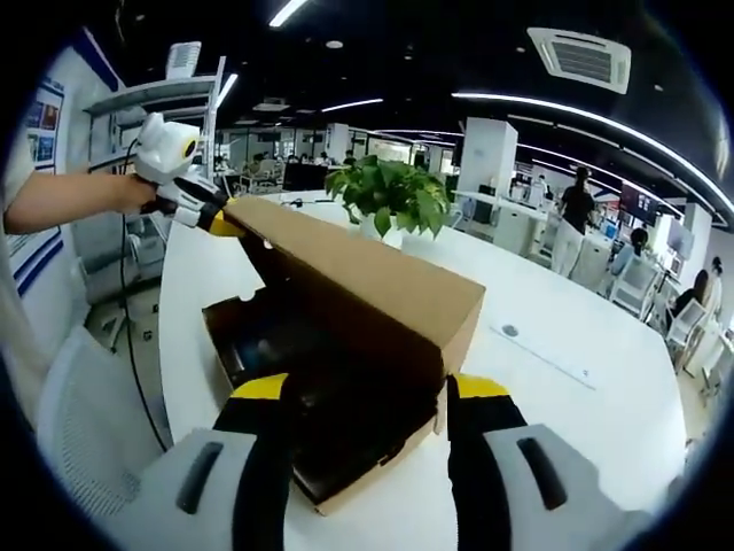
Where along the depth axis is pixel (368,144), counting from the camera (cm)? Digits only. 604.0
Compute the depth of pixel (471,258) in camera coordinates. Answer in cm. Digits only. 79.0
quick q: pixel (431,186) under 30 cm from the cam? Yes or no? no
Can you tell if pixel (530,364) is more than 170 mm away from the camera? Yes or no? yes
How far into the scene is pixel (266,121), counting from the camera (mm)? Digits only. 5390
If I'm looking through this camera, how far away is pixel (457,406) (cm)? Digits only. 7.4
